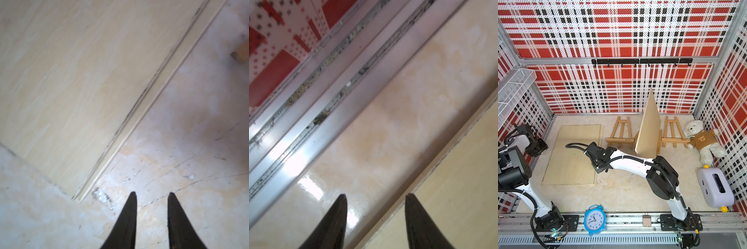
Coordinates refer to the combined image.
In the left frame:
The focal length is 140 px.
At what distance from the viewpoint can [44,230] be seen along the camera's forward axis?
0.660 feet

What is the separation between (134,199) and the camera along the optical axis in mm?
89

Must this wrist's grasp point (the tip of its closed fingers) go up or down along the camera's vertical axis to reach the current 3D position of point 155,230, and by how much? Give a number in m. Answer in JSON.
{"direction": "down", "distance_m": 0.081}

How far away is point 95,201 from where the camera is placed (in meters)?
0.19

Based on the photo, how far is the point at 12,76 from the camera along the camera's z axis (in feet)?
0.65

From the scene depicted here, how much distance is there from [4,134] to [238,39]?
326mm

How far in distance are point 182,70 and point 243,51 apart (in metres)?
0.08

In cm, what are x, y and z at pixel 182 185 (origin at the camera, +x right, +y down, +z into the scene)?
(7.8, 7.5, 17.5)

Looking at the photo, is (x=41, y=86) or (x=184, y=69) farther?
(x=41, y=86)

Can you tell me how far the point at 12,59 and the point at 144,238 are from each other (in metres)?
0.27

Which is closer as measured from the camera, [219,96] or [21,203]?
[219,96]

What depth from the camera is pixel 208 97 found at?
0.17 meters

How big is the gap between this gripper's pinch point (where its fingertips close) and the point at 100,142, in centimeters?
10.4

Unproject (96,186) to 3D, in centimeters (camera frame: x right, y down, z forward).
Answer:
(-3.3, 7.4, 18.8)

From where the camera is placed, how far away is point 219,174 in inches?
6.59

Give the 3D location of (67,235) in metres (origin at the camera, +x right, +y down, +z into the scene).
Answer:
(-0.070, 0.133, 0.197)

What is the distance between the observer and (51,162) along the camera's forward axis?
0.19 m

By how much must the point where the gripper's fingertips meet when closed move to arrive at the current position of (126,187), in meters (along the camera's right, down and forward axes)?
(-0.014, 0.027, 0.091)

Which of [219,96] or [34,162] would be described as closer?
[219,96]

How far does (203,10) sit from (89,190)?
0.26 meters

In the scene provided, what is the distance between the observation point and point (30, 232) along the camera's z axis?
204 millimetres

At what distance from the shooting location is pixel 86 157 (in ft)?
0.61

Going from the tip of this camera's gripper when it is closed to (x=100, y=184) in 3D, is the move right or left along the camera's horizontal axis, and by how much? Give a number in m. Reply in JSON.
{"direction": "left", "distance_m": 0.047}

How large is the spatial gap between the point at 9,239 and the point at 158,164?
21.0cm
